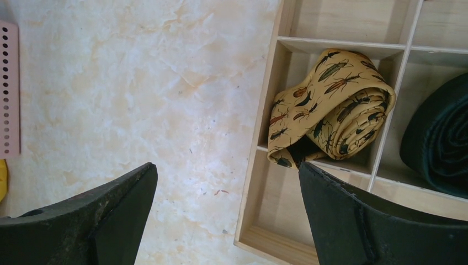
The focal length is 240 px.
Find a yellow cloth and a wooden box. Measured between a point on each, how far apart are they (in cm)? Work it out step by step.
Yellow cloth: pixel (330, 111), depth: about 20.2 cm
Wooden box: pixel (408, 32), depth: about 19.2 cm
Offset in the image plane: about 8.8 cm
Depth offset = 20.2 - 19.2 = 1.0 cm
Distance = sqrt(offset in the image plane^2 + depth offset^2) = sqrt(8.8^2 + 1.0^2) = 8.9 cm
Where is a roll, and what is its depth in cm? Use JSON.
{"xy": [434, 141], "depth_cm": 18.1}
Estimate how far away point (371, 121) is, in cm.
18.6
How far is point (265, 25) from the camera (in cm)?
27.9
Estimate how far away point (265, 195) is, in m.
0.29
